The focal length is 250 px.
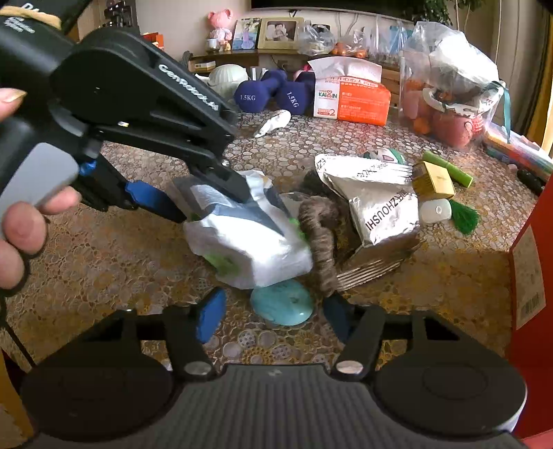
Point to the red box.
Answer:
(532,263)

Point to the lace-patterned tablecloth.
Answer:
(121, 249)

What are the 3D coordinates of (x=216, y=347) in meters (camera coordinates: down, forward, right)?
(0.073, 0.147, -0.035)

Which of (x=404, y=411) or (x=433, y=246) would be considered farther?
(x=433, y=246)

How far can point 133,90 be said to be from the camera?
0.08 metres

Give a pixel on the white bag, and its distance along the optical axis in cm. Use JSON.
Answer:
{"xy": [249, 235], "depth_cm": 13.8}

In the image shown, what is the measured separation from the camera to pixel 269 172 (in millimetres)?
290

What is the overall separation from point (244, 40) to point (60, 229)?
198.8 centimetres

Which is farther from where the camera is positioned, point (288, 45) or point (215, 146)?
point (288, 45)

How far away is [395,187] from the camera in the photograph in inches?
6.99

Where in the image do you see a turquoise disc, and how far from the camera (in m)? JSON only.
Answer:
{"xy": [282, 307], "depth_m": 0.149}

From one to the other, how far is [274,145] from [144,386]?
0.33 m

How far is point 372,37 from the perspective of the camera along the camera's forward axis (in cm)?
122.0

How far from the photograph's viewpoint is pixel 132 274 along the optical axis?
187mm

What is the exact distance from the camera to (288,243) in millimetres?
146

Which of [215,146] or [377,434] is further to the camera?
[215,146]

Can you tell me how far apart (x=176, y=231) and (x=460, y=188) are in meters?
0.34

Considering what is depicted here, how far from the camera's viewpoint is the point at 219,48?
160.4 centimetres

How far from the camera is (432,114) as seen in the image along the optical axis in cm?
35.5

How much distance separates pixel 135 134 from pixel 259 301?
0.378 feet

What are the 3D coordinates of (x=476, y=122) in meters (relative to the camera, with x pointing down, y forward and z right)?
(-0.192, 0.324, 0.363)
